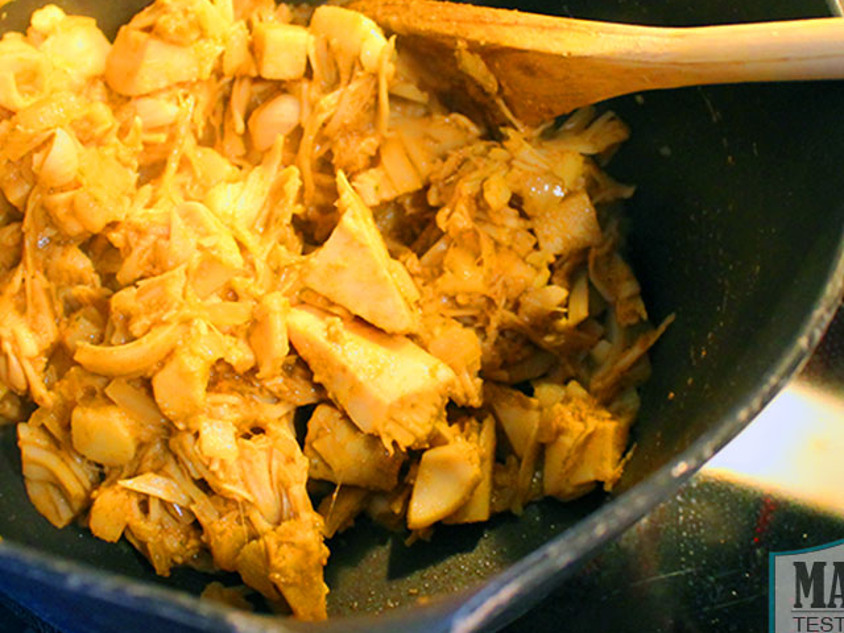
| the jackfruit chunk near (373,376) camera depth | 28.6 centimetres |
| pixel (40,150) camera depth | 28.6 centimetres |
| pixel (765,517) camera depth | 30.1 centimetres |
